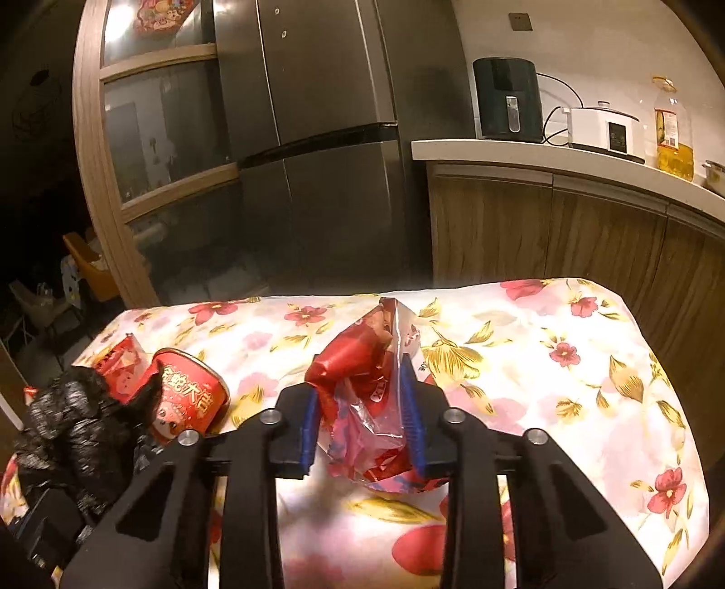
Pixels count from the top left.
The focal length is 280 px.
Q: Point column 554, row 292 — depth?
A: roughly 26.1 cm
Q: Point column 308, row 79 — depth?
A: roughly 53.4 cm
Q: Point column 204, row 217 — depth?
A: roughly 97.7 cm
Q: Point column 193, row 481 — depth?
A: roughly 5.2 cm
